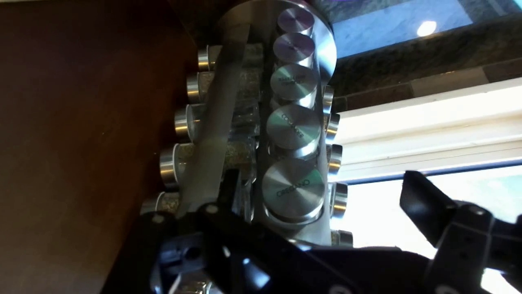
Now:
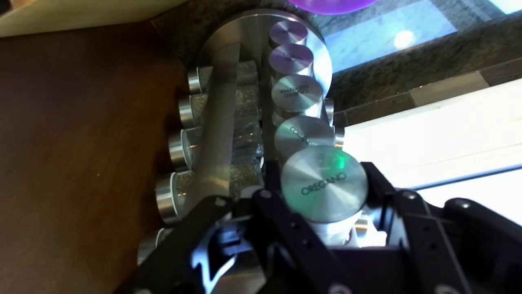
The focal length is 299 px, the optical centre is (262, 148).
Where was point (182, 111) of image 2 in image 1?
[189, 86]
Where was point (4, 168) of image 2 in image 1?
[29, 127]
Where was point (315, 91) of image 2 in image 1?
[310, 82]
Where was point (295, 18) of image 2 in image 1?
[304, 5]
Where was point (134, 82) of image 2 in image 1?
[145, 55]
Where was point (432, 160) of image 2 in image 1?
[425, 150]
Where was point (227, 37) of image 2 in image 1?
[239, 17]
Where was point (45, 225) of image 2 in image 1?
[62, 179]
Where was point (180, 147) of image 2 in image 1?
[184, 120]
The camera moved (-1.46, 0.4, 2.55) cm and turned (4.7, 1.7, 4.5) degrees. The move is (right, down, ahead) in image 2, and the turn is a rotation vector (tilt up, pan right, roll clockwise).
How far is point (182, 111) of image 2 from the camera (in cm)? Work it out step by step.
Match in image 1: (189, 86)
Lens distortion: small
Corrected for the turn = (189, 86) rotated by (-4.7, -1.7, -4.5) degrees = (177, 117)
Shift in y = 117 - 111 = 6 px, too small to triangulate
Depth by eye ≈ 33.5 cm
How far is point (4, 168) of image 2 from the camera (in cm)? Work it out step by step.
Match in image 1: (29, 127)
Lens distortion: small
Corrected for the turn = (29, 127) rotated by (-4.7, -1.7, -4.5) degrees = (14, 170)
Shift in x = 14 - 4 = 10 px
Pixels from centre = 14 - 262 = -248 px
Depth = (focal length · move right - pixels from centre · move ahead) / shift = (299 · (-1.46) - (-248) · 2.55) / 10 = (-436.54 - (-632.4)) / 10 = 195.86 / 10 = 19.6 cm
